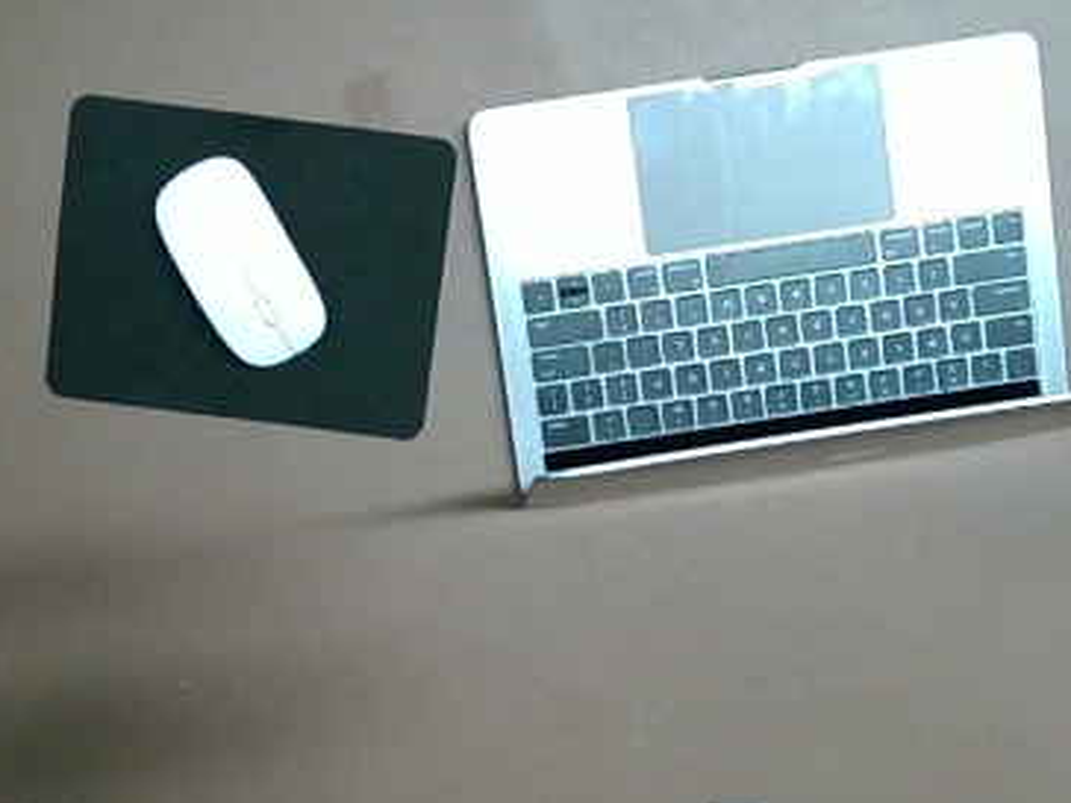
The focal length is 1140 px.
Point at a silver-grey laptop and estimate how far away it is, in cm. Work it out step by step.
Position in the image: (754, 269)
Opposite edges: (864, 57), (920, 444)
Size in pixels = sqrt((920 - 864)^2 + (444 - 57)^2) = 391 px
True size ≈ 21.0 cm
Depth = focal length * true size / size in pixels = 1140 * 21.0 / 391 = 61.2 cm
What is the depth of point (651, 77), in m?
0.60
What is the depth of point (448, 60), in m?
0.60
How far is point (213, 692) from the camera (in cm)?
63.8
